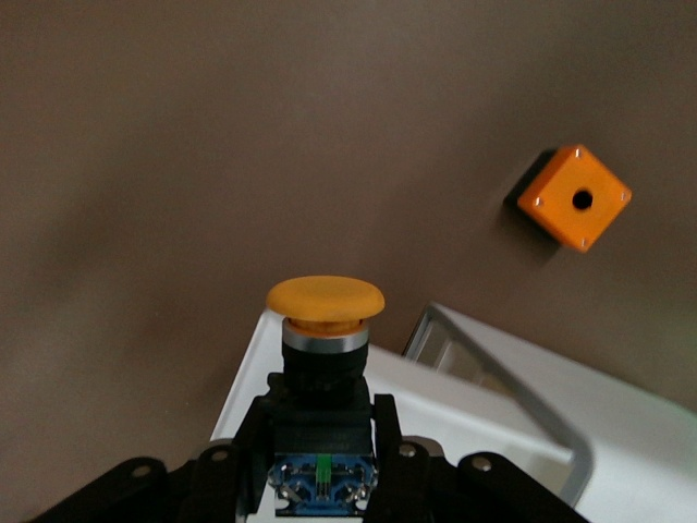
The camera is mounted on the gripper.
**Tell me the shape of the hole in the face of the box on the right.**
The hole is round.

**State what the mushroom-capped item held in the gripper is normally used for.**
It is normally pressed by hand to switch or stop a machine.

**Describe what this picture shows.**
A black gripper holds a push button with a yellow-orange mushroom cap above a brown surface, with an orange and black box with a hole in it at the upper right and a white object with a grey-edged opening below.

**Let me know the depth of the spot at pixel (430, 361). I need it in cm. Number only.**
43

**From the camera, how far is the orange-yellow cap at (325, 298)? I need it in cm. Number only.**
14

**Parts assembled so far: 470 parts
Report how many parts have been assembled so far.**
470 parts

